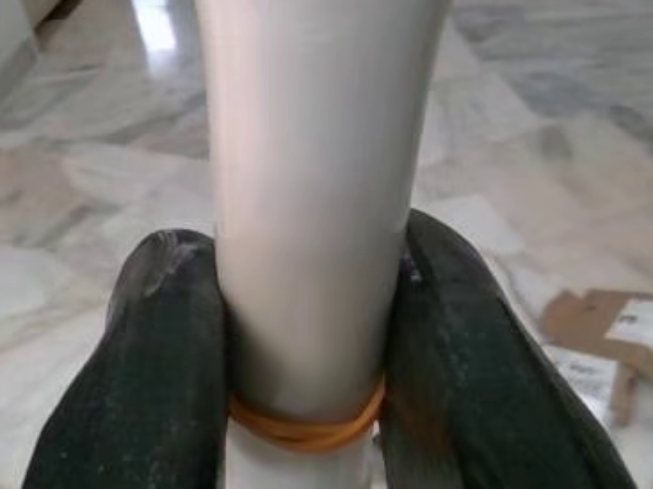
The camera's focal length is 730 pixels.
Q: depth of the cream broom handle near [303, 148]
Use centimeters. Format: JSON
A: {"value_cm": 6.6}
Q: So how far away from us is pixel [282, 139] in this picture, in centimeters? Format: JSON
A: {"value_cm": 6.6}
Q: How far are the cream broom handle near [303, 148] and pixel [335, 109] from each other, in centimeters? Format: JSON
A: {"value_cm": 0.5}
Q: How far back from the lens is pixel [404, 8], in centimeters? Format: JSON
A: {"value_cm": 6.1}
Q: What distance separates pixel [282, 139] from pixel [285, 365], in centimeters? Format: JSON
A: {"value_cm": 2.7}
Q: I'd like to know which is nearer the camera: pixel [483, 281] or pixel [335, 109]. Format: JSON
A: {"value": "pixel [335, 109]"}
Q: How far away does pixel [429, 320] sit from the point where this was shot, in centimeters? Format: JSON
A: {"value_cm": 7.9}
